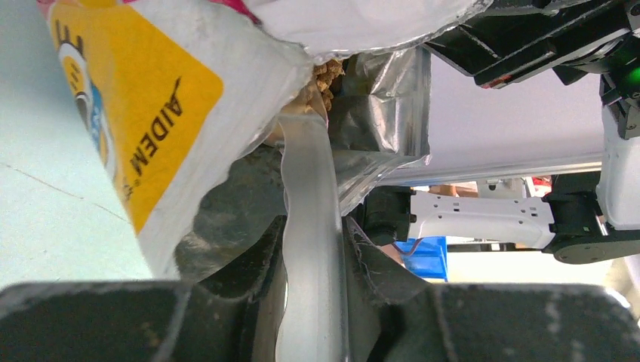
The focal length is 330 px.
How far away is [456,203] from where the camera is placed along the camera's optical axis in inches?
19.14

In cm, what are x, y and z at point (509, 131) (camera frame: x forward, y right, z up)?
(72.5, 42.2, 11.2)

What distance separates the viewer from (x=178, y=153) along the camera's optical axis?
3.96 inches

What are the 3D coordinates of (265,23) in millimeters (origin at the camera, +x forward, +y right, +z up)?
(90, -16, 44)

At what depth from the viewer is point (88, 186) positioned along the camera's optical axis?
0.22 metres

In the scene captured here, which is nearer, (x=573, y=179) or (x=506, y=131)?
(x=573, y=179)

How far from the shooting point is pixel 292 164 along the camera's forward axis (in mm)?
133

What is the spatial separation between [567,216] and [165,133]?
52.6cm

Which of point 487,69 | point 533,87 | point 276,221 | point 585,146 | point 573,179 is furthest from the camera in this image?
point 585,146

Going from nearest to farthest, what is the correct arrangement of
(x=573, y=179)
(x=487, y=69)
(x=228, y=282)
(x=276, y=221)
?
1. (x=228, y=282)
2. (x=276, y=221)
3. (x=487, y=69)
4. (x=573, y=179)

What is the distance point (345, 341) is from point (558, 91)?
0.74 metres

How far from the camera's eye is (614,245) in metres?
0.41

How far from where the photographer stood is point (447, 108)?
71.4 cm

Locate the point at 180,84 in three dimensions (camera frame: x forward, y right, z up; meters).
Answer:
(0.098, -0.043, 0.030)

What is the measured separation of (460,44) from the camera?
0.22 meters

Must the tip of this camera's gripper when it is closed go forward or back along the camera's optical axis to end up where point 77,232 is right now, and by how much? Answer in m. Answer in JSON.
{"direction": "forward", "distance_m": 0.058}

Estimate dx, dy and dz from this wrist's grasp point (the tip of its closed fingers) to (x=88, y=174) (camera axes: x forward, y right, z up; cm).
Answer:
(6.8, -15.5, 2.2)

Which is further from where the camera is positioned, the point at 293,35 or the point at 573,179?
the point at 573,179

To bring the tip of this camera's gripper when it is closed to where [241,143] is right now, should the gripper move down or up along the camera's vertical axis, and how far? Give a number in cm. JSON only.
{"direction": "up", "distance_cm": 2.9}

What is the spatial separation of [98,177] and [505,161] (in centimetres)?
83.1

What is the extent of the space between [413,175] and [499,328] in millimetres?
832

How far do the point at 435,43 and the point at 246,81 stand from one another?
0.17m

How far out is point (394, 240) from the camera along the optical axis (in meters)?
0.49

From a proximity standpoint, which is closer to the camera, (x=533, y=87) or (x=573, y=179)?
(x=573, y=179)

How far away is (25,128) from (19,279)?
8.6 centimetres

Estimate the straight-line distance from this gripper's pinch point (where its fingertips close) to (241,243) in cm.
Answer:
4.6

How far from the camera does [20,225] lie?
181mm
